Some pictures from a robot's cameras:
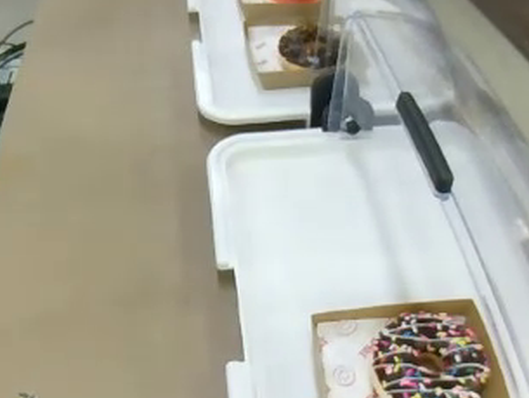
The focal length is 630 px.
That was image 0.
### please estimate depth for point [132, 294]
0.559 meters

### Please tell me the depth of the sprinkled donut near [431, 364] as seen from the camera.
0.463 meters

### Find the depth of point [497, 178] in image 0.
0.405 meters

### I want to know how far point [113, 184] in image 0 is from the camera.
0.662 meters

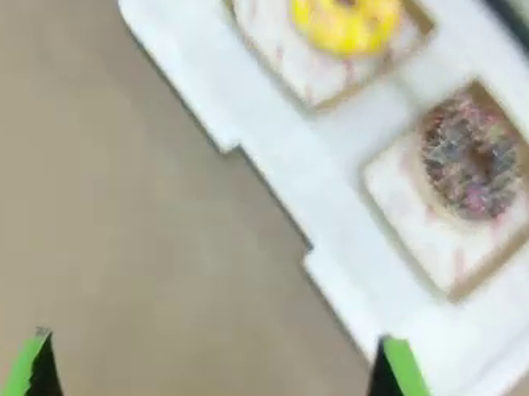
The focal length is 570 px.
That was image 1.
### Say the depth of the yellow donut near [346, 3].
0.457 meters

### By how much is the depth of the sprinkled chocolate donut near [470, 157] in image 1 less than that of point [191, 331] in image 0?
0.098 meters

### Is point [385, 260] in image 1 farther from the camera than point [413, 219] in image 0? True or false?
false

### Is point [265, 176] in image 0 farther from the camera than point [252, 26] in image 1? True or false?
true

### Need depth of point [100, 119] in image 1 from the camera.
0.454 meters

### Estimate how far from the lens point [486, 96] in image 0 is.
0.468 meters

